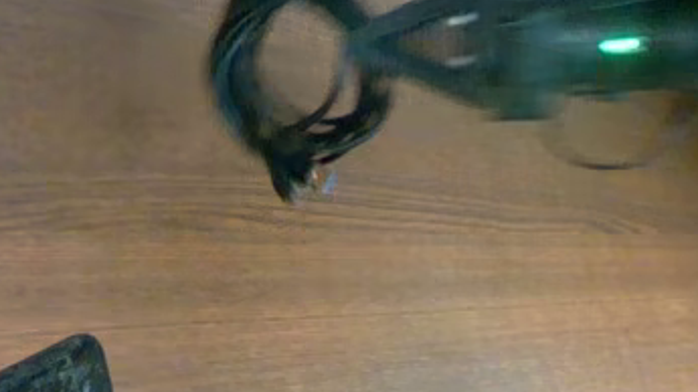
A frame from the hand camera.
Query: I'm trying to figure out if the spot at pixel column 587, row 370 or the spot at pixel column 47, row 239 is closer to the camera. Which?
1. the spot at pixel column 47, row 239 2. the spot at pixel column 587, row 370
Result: 1.
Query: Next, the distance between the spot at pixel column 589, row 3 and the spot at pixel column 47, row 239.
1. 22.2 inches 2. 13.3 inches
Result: 2.
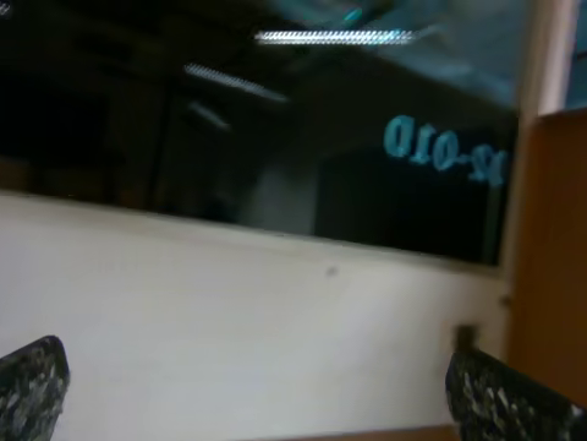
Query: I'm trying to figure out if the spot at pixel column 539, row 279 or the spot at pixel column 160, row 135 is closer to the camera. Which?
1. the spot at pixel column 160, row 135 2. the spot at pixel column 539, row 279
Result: 1.
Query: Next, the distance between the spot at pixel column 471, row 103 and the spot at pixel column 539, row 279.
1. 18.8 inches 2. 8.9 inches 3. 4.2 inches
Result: 1.
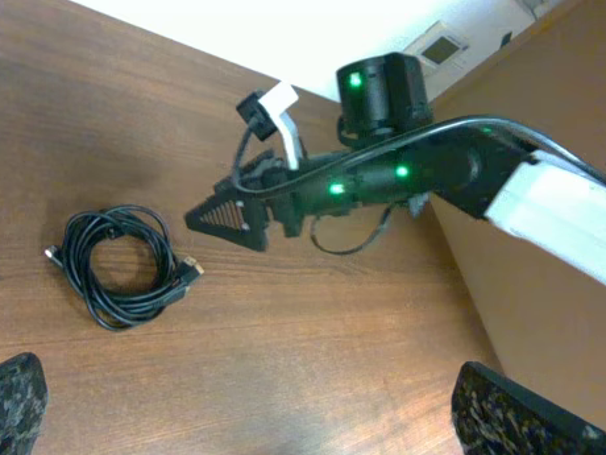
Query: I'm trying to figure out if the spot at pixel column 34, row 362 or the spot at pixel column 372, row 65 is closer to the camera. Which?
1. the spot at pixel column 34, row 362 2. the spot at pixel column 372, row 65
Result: 1.
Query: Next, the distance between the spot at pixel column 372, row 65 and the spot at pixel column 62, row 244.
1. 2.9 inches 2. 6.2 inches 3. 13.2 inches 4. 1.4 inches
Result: 3.
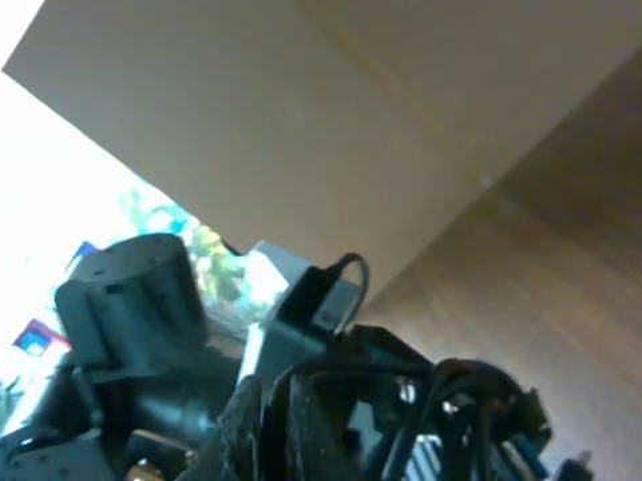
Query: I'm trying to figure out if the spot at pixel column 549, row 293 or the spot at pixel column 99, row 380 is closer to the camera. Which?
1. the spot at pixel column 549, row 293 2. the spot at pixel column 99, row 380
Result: 2.
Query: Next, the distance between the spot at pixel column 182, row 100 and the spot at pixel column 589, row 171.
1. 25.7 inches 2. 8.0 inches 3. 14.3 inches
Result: 1.
